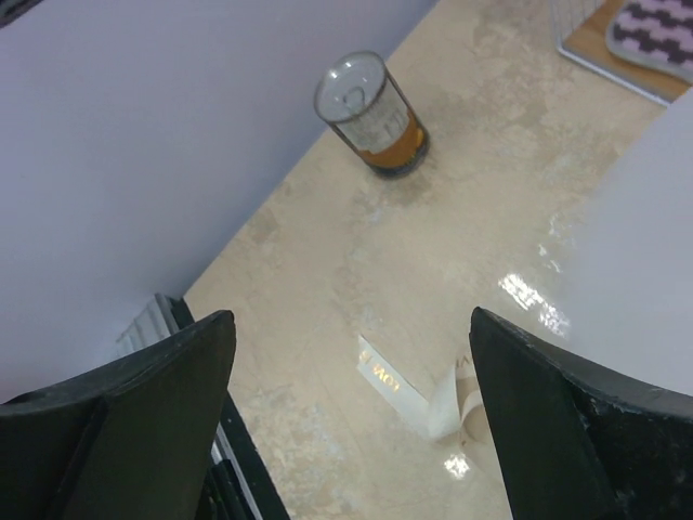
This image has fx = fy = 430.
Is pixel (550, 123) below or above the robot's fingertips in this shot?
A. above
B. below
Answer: A.
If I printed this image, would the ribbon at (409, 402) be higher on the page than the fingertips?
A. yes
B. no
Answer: B.
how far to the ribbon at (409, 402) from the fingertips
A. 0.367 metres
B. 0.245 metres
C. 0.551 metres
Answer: B.
